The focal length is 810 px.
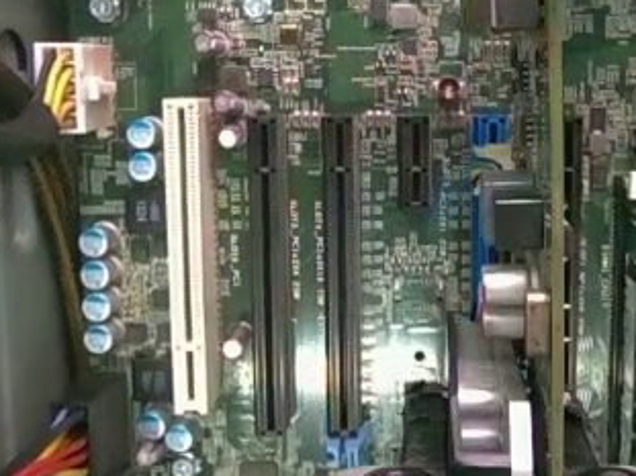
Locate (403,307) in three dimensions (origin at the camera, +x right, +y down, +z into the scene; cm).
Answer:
(2.5, 2.0, 23.0)

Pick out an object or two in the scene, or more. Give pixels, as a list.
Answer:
- gpu (551, 276)

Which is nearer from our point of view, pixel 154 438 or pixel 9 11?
pixel 9 11

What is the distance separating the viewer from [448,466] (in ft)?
0.377

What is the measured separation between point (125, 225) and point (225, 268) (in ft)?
0.097

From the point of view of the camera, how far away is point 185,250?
0.223 metres

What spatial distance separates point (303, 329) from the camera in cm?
23.4

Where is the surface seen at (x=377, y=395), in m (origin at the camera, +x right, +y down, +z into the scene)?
(0.018, 0.045, 0.236)

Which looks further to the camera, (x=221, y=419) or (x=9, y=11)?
(x=221, y=419)

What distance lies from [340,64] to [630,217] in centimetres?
9.0

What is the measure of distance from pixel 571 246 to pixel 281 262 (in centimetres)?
8.1

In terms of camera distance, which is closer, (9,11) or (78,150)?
(9,11)

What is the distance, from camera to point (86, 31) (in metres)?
0.228

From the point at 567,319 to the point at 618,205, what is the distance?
0.115 feet

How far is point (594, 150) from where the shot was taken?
0.702ft

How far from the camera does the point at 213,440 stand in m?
0.245

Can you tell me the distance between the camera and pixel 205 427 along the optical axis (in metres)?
0.245

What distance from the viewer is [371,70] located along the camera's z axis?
0.719ft
